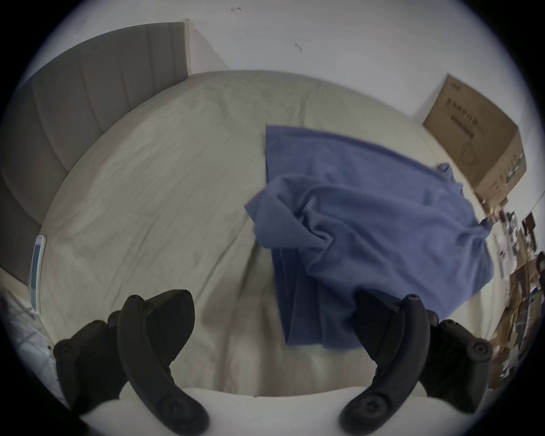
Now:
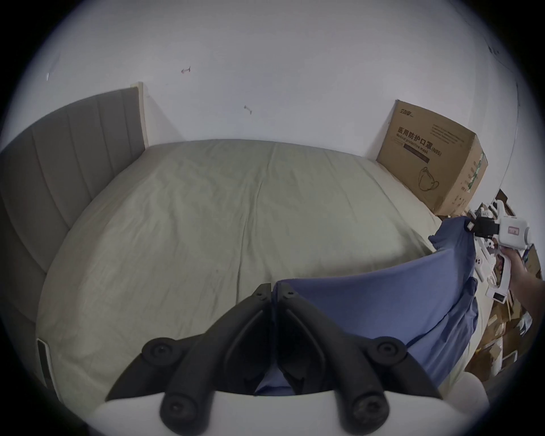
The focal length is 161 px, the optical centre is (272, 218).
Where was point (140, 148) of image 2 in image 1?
[183, 74]
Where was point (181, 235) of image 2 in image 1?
[229, 115]
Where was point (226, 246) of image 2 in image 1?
[276, 124]
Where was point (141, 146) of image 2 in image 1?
[184, 73]
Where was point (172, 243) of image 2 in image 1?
[218, 119]
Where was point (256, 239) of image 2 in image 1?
[308, 126]
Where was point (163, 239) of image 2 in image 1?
[208, 117]
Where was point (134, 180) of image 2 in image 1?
[178, 92]
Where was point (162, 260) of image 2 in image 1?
[204, 129]
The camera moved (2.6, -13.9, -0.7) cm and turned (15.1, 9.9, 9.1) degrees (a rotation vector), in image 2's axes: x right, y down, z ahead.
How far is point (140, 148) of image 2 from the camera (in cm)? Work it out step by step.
In image 1: (183, 74)
Lens distortion: too large to triangulate
Depth ≈ 60.1 cm
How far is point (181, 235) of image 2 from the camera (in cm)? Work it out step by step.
In image 1: (229, 115)
Lens distortion: too large to triangulate
Depth ≈ 28.7 cm
